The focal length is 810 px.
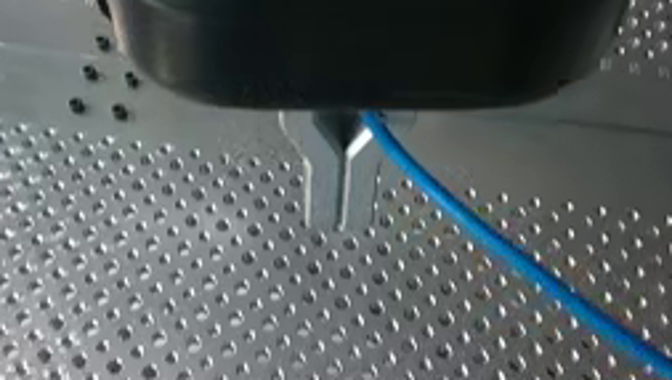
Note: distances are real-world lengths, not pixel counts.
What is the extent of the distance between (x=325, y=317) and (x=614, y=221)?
0.192 meters

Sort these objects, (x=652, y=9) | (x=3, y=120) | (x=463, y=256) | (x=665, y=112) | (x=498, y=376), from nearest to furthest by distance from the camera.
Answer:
1. (x=498, y=376)
2. (x=463, y=256)
3. (x=3, y=120)
4. (x=665, y=112)
5. (x=652, y=9)

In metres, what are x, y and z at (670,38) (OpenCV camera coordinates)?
(0.242, -0.110, 0.603)

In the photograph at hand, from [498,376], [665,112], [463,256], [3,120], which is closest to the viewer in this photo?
[498,376]

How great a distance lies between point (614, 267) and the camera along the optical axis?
0.497 metres

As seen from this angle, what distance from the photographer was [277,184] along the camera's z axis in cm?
51.6

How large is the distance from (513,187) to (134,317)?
0.820ft

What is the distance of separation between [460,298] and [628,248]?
110 mm

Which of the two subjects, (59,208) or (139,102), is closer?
(59,208)

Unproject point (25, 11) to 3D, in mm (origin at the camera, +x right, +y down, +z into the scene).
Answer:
(-231, -133, 585)

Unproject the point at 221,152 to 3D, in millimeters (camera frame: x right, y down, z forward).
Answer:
(-75, -24, 526)

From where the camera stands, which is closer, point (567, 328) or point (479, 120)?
point (567, 328)

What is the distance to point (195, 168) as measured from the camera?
1.702 ft

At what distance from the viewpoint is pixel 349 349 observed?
45.9cm

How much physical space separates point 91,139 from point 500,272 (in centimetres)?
27.5

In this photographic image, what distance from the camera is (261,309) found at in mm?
468

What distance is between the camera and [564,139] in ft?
1.799

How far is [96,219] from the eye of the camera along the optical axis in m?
0.494

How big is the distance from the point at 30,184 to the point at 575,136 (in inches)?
14.11

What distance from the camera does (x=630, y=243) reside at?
20.03 inches

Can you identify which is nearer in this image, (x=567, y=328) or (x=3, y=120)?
(x=567, y=328)

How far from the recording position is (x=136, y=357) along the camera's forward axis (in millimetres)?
451

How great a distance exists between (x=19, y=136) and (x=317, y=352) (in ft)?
0.803
